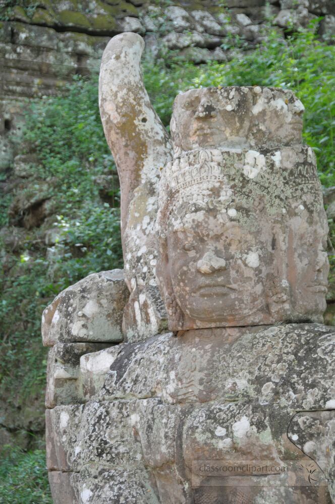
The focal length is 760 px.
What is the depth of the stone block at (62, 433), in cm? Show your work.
Edge pixels: (64, 405), (64, 471)
Real span ≈ 36.1 cm
Apparent span = 471 - 405 = 66 px
Depth = focal length * real span / apparent span = 760 * 36.1 / 66 = 415.7 cm
